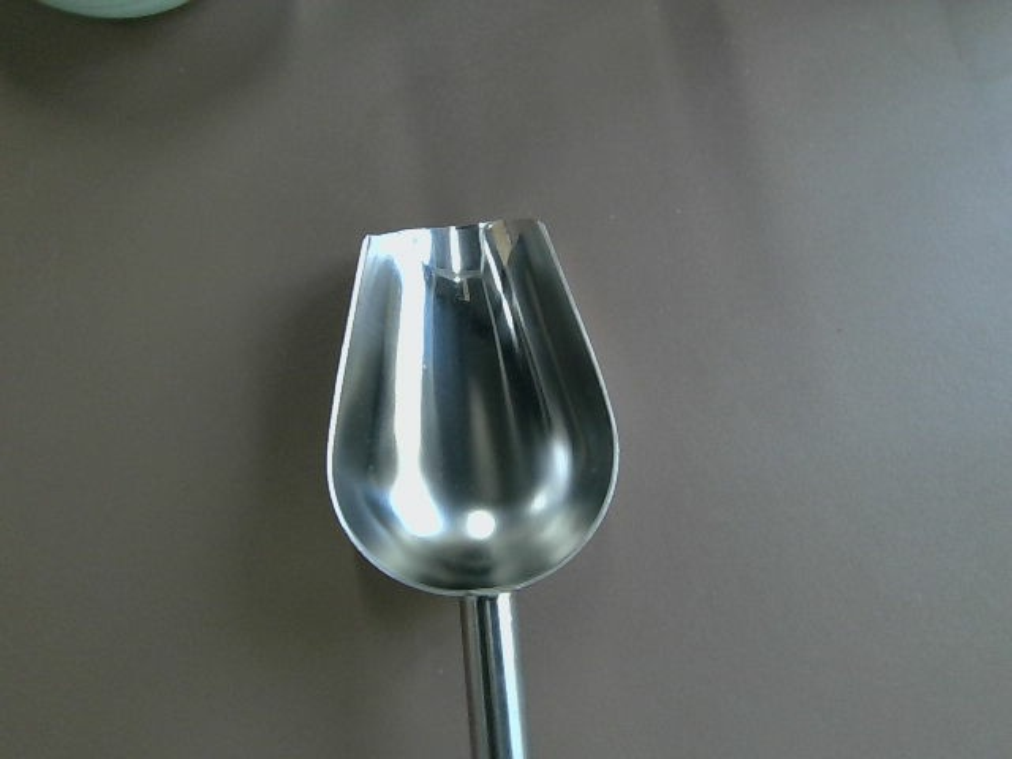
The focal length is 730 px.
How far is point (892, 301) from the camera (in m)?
0.295
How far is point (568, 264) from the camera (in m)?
0.298
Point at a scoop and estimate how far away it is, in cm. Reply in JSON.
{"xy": [472, 449], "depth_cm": 26.5}
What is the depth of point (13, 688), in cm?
26.8
